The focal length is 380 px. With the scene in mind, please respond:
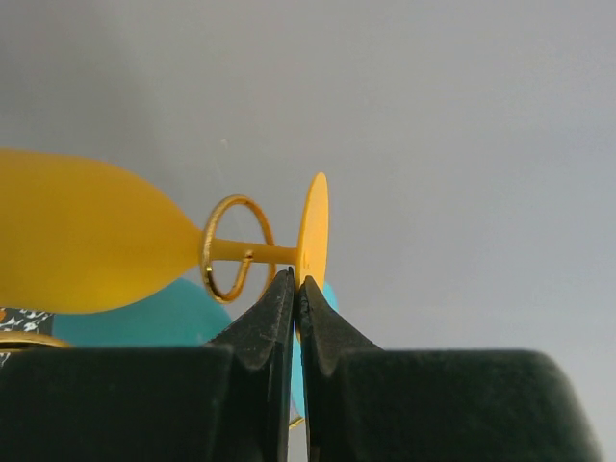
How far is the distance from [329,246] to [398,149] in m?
0.113

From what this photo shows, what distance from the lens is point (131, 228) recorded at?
0.510 ft

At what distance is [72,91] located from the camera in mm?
302

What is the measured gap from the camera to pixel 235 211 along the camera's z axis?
1.141 feet

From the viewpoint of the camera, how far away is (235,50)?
252mm

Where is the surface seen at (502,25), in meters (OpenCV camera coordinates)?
(0.113, -0.117, 0.209)

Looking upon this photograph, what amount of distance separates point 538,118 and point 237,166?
0.217 metres

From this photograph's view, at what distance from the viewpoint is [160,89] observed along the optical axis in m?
0.283

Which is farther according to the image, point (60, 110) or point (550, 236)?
point (60, 110)

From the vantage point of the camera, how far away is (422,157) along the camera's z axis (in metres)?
0.270

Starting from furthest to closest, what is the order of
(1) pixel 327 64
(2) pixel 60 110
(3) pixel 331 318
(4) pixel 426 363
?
(2) pixel 60 110, (1) pixel 327 64, (3) pixel 331 318, (4) pixel 426 363

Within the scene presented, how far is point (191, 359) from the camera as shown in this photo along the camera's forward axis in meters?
0.033

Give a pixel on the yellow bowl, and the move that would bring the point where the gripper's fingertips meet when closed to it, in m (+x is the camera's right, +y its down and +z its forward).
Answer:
(87,236), offset (-0.083, -0.018, -0.001)

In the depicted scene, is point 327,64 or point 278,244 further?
point 278,244

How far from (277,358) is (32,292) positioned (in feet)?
0.414

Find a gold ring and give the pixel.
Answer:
(238, 247)

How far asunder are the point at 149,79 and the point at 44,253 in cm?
18.4

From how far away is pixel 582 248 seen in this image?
0.940 ft

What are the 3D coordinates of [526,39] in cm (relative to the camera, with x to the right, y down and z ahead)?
(12.7, -11.0, 21.1)
